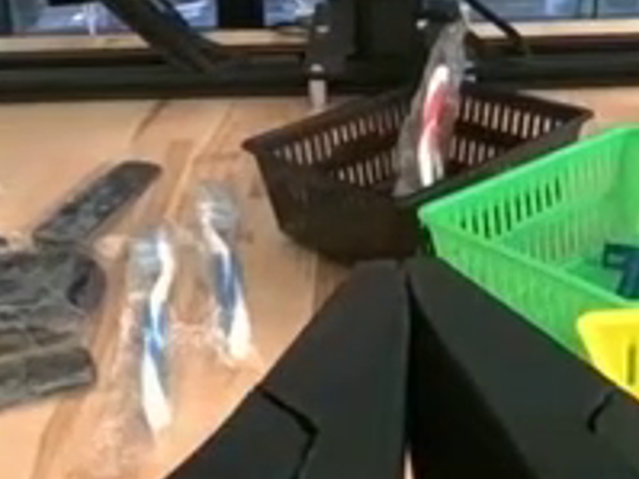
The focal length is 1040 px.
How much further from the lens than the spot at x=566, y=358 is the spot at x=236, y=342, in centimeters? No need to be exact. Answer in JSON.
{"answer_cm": 38}
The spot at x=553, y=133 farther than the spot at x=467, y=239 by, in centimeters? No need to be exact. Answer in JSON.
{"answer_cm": 10}
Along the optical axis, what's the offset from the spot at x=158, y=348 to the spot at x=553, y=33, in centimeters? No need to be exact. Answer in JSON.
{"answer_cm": 40}
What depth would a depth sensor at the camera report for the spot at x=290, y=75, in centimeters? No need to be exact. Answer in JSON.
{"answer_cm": 81}
